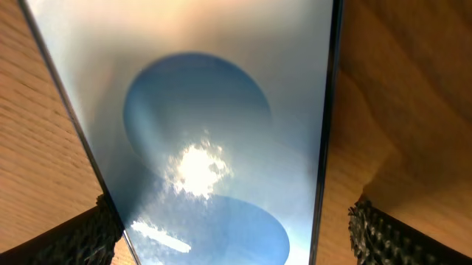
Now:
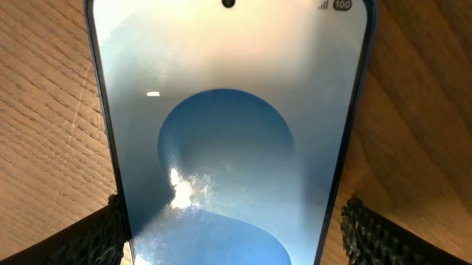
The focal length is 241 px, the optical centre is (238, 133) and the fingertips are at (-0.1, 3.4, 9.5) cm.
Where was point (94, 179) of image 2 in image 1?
[83, 164]
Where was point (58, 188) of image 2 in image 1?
[51, 176]
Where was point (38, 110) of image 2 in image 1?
[10, 98]
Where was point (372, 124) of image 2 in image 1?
[375, 72]
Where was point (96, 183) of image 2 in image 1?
[86, 169]
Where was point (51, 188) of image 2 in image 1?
[44, 177]
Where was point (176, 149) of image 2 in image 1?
[149, 122]
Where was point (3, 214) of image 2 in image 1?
[6, 207]
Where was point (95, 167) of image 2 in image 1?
[81, 152]
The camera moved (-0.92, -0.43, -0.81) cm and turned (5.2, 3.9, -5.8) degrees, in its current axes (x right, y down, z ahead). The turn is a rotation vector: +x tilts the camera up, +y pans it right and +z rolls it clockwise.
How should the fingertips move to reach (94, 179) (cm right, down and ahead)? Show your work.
Same point in image 1: (83, 164)
Lens distortion: small
Without the rotation = (83, 164) rotated by (-5.2, -3.9, 5.8) degrees = (53, 171)
Parallax in x = 53 − 94 = -41 px
Pixels from centre = 53 − 238 = -185 px
Depth = (focal length × move right − pixels from centre × move ahead) / parallax = (241 × (-0.92) − (-185) × (-0.81)) / (-41) = (-221.72 − 149.85) / (-41) = -371.57 / (-41) = 9.1 cm
Right of the camera = (x − centre x) × depth / focal length = (94 − 238) × 9.1 / 241 = -5.4 cm
Down from the camera = (y − centre y) × depth / focal length = (179 − 133) × 9.1 / 241 = 1.7 cm
From the fingertips = (right, down, depth) − fingertips = (-5.4, 1.7, 9.1) − (-0.1, 3.4, 9.5) = (-5.3, -1.7, -0.4) cm
Between the fingers? no
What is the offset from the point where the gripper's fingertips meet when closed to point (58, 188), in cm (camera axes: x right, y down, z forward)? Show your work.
Same point in image 1: (51, 176)
Lens distortion: small
Without the rotation = (51, 176) rotated by (-5.2, -3.9, 5.8) degrees = (15, 181)
Parallax in x = 15 − 58 = -43 px
Pixels from centre = 15 − 238 = -223 px
Depth = (focal length × move right − pixels from centre × move ahead) / parallax = (241 × (-0.92) − (-223) × (-0.81)) / (-43) = (-221.72 − 180.63) / (-43) = -402.35 / (-43) = 9.4 cm
Right of the camera = (x − centre x) × depth / focal length = (58 − 238) × 9.4 / 241 = -7.0 cm
Down from the camera = (y − centre y) × depth / focal length = (188 − 133) × 9.4 / 241 = 2.1 cm
From the fingertips = (right, down, depth) − fingertips = (-7.0, 2.1, 9.4) − (-0.1, 3.4, 9.5) = (-6.9, -1.3, -0.1) cm
Between the fingers? no
